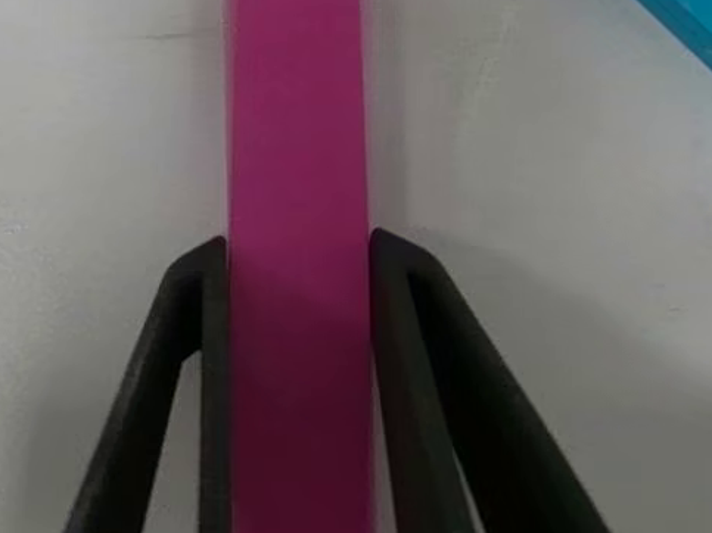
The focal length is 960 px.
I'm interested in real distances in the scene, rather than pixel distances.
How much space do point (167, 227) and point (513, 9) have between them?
5.5cm

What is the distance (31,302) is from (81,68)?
0.108 ft

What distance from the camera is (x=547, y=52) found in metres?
0.133

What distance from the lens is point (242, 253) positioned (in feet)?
0.395

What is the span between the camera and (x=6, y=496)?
0.120 metres

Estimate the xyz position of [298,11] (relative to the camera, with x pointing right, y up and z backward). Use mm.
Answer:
(-8, 33, -125)

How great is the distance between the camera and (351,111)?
124 millimetres

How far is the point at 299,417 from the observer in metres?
0.118

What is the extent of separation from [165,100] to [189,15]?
12 millimetres

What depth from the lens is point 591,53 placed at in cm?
13.4

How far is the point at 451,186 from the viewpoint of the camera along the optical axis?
130 millimetres

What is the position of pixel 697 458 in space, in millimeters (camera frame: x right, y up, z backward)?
(42, -24, -126)

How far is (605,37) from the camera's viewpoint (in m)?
0.134

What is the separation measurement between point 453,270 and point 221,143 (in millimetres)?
35

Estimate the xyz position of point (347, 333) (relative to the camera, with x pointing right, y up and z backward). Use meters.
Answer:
(-0.002, -0.008, -0.120)

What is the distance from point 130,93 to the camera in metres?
0.129

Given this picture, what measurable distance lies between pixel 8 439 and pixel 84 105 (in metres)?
0.046

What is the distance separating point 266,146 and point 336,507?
0.046 m
